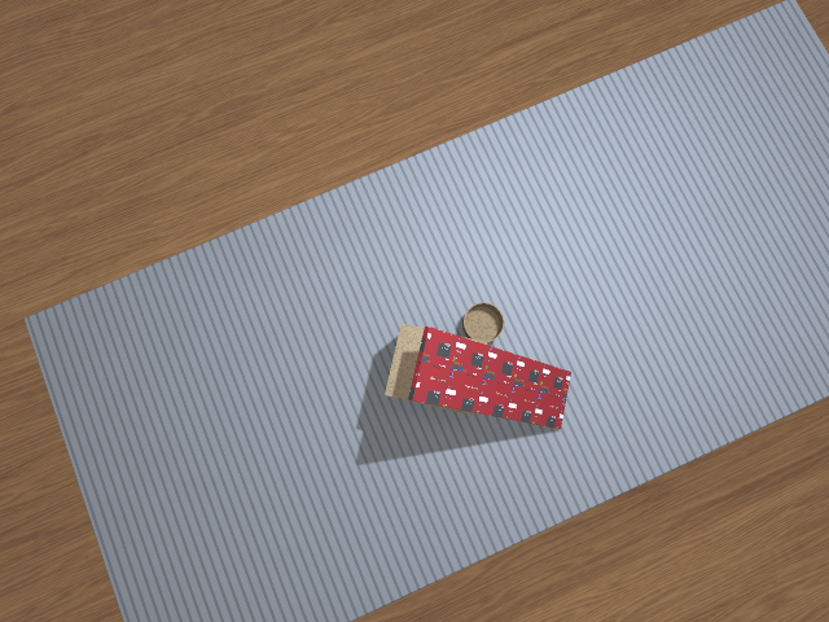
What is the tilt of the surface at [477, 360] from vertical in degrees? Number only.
52
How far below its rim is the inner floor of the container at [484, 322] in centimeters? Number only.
2.5
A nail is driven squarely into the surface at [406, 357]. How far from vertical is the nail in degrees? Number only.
0
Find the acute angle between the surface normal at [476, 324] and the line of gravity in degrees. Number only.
0
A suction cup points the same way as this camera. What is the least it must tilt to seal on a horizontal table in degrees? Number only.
8
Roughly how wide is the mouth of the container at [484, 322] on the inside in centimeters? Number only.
5.1
